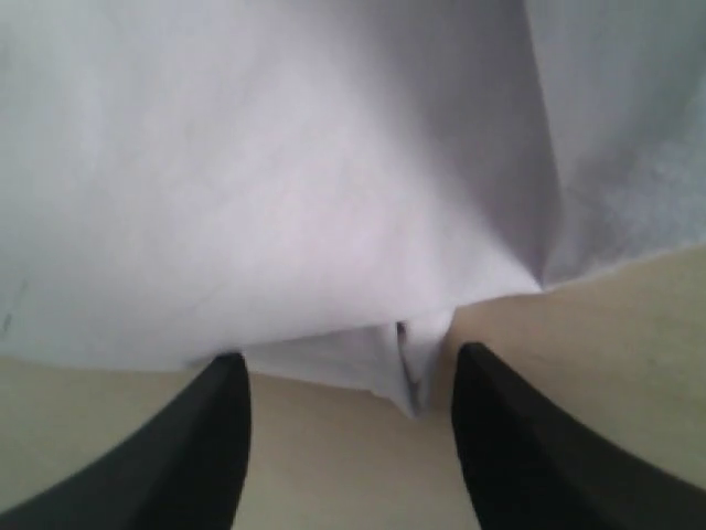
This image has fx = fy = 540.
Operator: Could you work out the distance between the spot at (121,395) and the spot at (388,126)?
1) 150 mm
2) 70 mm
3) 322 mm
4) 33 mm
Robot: 1
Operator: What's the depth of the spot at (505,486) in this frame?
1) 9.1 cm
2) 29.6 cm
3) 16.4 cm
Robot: 1
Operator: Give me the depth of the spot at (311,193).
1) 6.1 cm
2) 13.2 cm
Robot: 2
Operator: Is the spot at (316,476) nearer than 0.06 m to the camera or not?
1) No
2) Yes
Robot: 1
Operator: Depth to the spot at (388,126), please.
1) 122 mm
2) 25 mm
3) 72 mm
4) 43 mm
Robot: 1
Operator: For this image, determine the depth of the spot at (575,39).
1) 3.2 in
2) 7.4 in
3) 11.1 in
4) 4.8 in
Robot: 1
